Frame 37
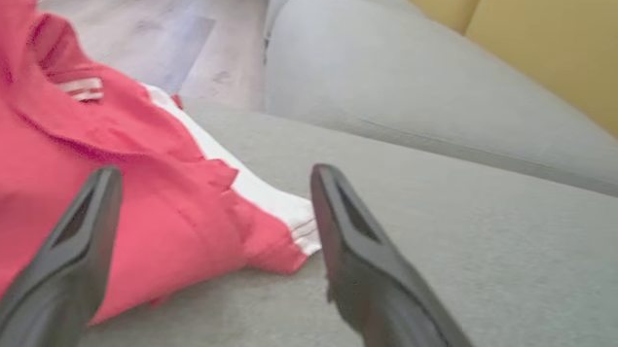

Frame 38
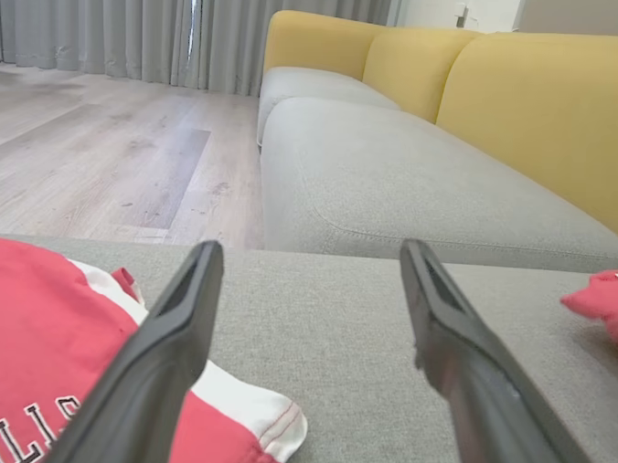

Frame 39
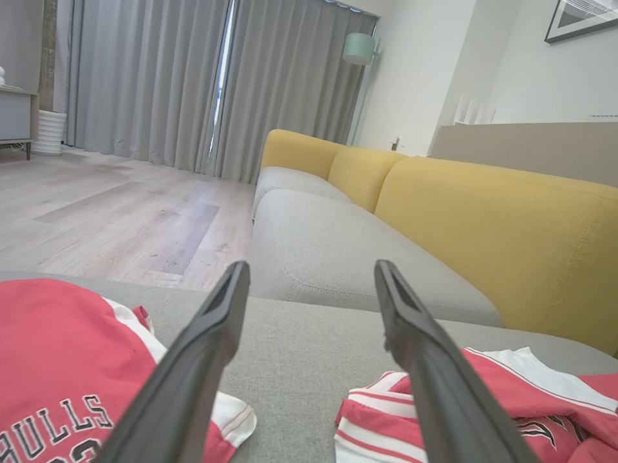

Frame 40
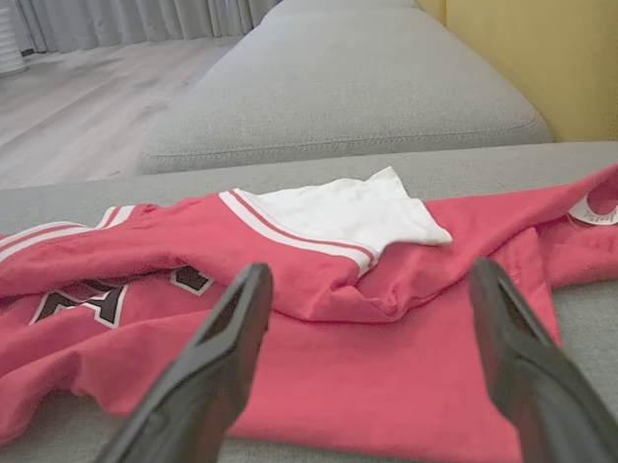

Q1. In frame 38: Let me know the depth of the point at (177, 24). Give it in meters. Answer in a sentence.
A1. Looking through the camera, the point at (177, 24) is about 3.262 m away.

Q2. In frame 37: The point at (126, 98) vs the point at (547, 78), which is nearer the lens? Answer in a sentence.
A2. Between the point at (126, 98) and the point at (547, 78), the one closer to the camera is the point at (126, 98).

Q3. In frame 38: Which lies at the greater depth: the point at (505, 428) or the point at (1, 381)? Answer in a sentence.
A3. From the camera's viewpoint, the farther of the point at (505, 428) and the point at (1, 381) is the point at (1, 381).

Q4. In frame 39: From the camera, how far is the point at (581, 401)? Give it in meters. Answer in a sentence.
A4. Relative to the camera, the point at (581, 401) sits at a depth of 0.326 m.

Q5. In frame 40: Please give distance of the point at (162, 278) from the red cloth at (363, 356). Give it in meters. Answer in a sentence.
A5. Going straight from the point at (162, 278) to the red cloth at (363, 356) covers 0.109 m.

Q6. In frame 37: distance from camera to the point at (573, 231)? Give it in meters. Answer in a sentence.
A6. Relative to the camera, the point at (573, 231) sits at a depth of 0.410 m.

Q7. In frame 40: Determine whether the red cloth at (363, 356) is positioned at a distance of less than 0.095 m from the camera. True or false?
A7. False.

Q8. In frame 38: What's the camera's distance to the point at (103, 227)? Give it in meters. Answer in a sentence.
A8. The estimated depth of the point at (103, 227) from the camera is 1.183 m.

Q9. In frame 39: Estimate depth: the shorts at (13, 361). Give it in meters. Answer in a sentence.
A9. The estimated depth of the shorts at (13, 361) from the camera is 0.200 m.

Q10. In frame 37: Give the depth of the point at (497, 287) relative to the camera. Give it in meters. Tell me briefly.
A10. The point at (497, 287) sits 0.310 m from the camera.

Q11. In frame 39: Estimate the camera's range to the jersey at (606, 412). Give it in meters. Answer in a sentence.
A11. The distance from the camera to the jersey at (606, 412) comes out to 0.300 m.

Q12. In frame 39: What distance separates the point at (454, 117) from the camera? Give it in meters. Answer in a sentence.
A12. Relative to the camera, the point at (454, 117) sits at a depth of 1.872 m.

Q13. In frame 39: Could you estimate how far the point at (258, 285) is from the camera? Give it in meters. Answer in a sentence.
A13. Along the camera's viewing axis, the point at (258, 285) is 0.746 m out.

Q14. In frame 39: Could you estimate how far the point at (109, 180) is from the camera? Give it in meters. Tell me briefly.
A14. The camera depth at the point at (109, 180) is 2.295 m.

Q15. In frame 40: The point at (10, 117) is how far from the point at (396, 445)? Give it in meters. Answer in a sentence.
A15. Taking depth into account, the point at (396, 445) and the point at (10, 117) are 2.476 m apart.

